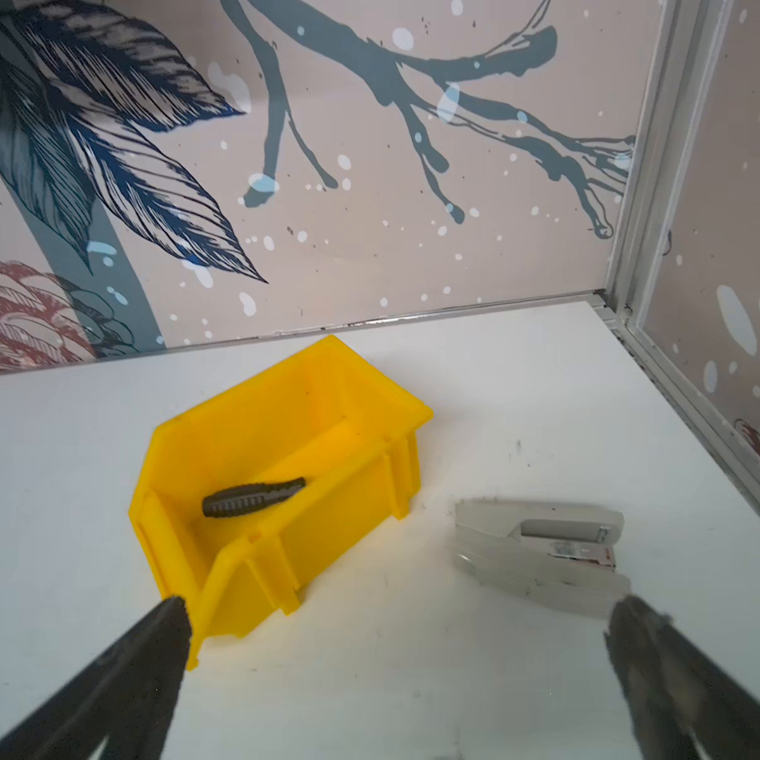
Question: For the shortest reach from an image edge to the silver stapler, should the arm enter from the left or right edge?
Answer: right

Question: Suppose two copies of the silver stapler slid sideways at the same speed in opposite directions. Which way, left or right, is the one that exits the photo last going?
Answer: left

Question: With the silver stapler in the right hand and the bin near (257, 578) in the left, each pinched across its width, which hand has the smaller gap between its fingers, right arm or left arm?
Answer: right arm

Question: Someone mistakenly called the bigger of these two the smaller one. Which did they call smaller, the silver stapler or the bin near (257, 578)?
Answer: the bin

